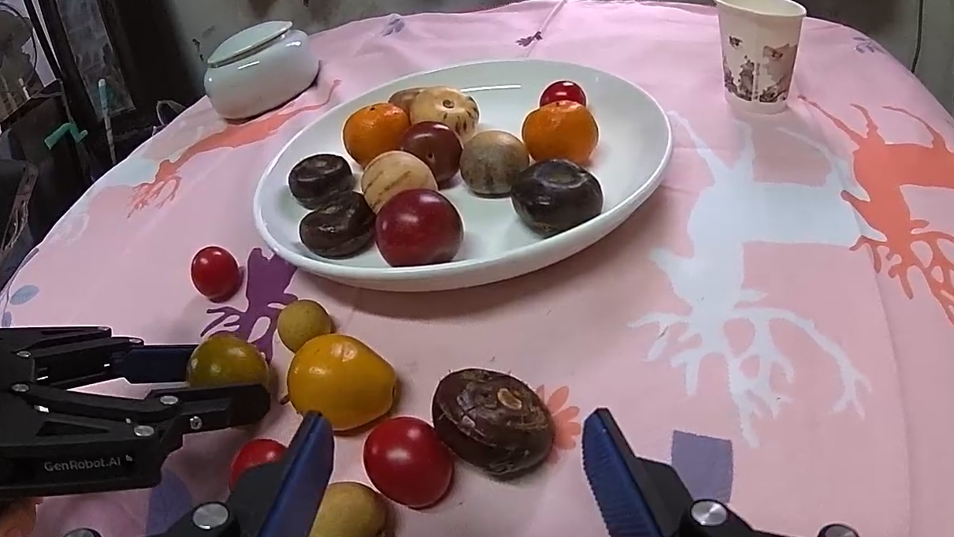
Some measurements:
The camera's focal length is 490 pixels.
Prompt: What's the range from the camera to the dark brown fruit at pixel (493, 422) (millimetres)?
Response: 152 millimetres.

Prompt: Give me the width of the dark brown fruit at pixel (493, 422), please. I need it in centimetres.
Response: 4.4 centimetres.

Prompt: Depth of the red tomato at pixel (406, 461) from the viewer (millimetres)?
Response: 151 millimetres.

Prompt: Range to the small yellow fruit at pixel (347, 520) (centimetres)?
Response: 14.3 centimetres.

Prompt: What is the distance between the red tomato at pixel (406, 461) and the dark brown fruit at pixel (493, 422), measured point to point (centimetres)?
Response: 3.1 centimetres.

